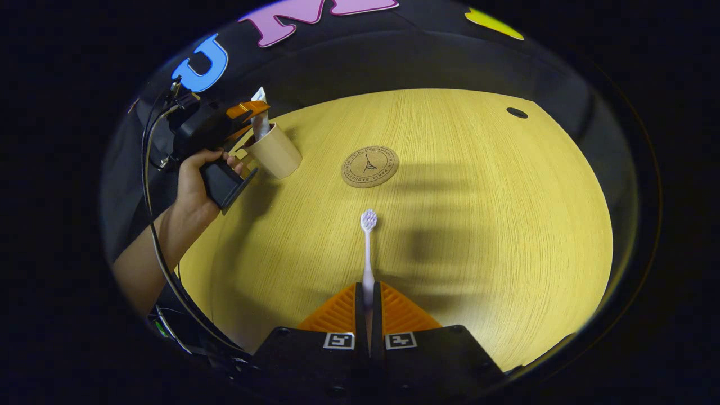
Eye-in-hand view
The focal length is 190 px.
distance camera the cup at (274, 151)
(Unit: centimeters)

27.3 centimeters.

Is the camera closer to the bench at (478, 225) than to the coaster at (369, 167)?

Yes.

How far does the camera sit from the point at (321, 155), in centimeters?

32.5 centimeters.

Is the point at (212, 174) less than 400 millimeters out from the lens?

Yes.

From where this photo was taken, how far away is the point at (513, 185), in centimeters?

17.8 centimeters.

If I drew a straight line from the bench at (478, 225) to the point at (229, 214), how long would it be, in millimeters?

457 millimeters.

